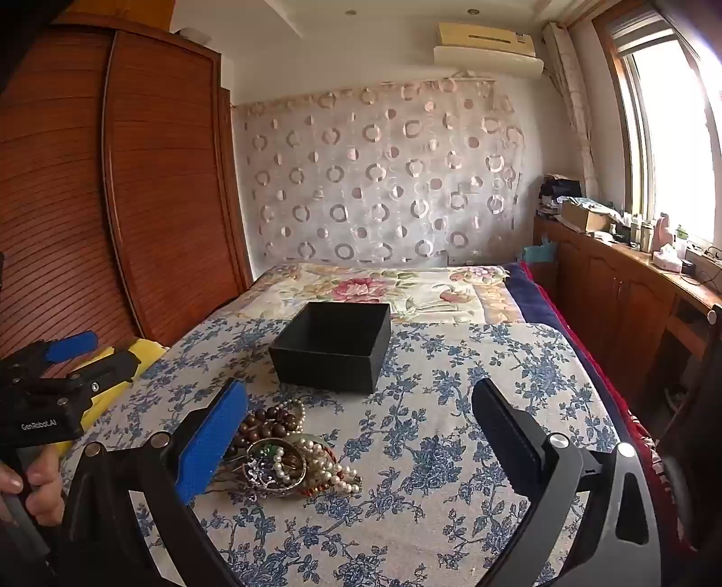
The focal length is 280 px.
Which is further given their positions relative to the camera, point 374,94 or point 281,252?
point 281,252

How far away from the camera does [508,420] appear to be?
75mm

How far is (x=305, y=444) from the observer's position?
22.9cm

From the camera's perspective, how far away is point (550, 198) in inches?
65.10

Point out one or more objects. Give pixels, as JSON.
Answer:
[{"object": "box", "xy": [334, 346]}]

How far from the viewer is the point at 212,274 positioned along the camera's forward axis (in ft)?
4.068

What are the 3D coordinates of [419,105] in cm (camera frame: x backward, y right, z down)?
(-168.6, 45.6, -151.6)

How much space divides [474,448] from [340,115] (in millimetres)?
2283

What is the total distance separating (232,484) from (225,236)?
1377 millimetres

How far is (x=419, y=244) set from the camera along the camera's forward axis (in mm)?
2176

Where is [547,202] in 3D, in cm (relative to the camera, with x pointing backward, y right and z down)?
(-171.1, 147.0, -79.7)

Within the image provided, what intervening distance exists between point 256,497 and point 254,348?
0.897 ft

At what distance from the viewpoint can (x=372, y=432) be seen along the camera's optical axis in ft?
0.867

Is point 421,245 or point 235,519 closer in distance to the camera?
point 235,519

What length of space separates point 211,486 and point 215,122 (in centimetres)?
155.6

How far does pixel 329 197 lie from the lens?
2122mm

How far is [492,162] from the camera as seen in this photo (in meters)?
1.762

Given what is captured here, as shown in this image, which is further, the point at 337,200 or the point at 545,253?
the point at 337,200
